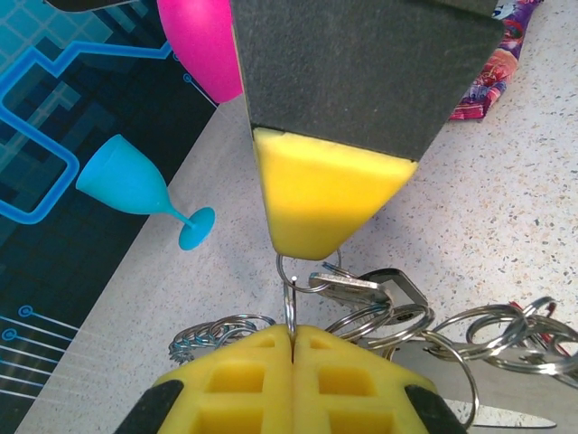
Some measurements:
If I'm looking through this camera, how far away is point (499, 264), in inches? 10
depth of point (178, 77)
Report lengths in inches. 28
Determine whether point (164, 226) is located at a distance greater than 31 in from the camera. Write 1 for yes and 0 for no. 0
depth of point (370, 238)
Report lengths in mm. 335
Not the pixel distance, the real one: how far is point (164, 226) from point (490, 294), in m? 0.50
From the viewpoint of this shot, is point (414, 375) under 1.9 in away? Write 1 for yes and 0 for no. 0
